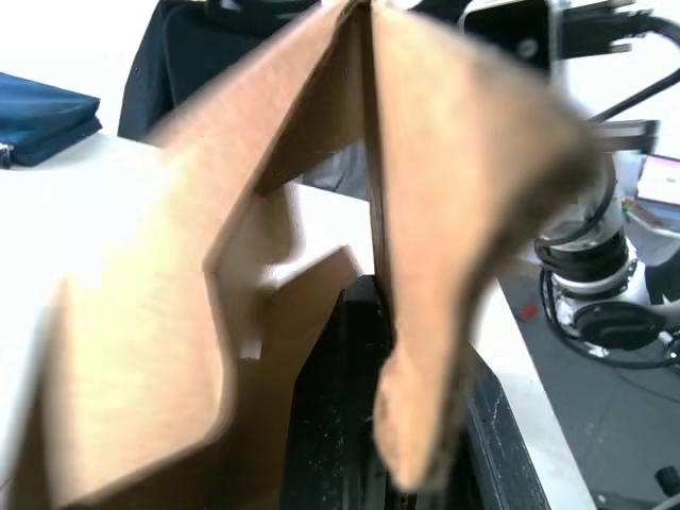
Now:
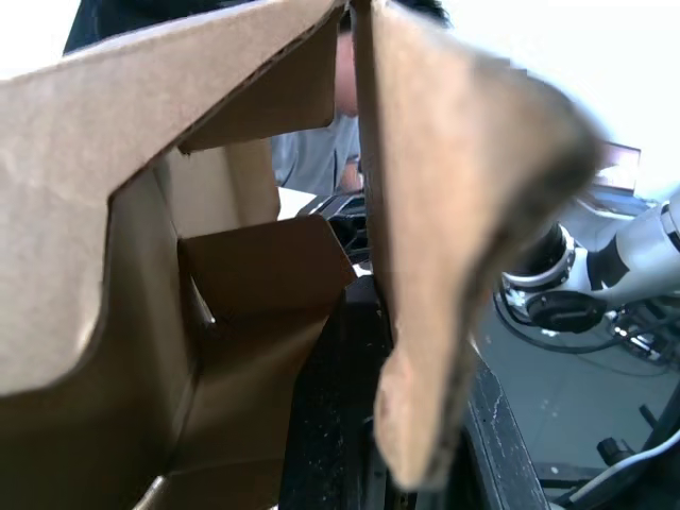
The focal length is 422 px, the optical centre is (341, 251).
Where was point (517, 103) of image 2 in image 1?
on the gripper
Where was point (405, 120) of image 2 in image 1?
on the gripper
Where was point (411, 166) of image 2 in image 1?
on the gripper
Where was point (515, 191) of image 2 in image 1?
on the gripper
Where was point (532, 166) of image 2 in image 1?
on the gripper
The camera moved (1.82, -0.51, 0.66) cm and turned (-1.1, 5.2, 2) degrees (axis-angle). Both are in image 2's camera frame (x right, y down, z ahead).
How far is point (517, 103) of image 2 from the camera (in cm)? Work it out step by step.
Match in image 1: it moves with the camera, so can't triangulate
Estimated depth ~ 4.2 cm
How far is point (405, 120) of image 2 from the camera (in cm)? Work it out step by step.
Match in image 1: it moves with the camera, so can't triangulate
Estimated depth ~ 6.2 cm
